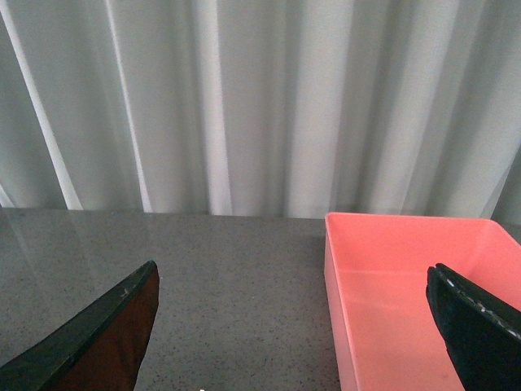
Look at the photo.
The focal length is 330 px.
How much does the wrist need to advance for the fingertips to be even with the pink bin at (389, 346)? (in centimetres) 18.9cm
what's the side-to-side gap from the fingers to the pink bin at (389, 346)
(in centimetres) Right: 15.8cm
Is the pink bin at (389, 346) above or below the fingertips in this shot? Below
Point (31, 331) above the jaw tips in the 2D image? No
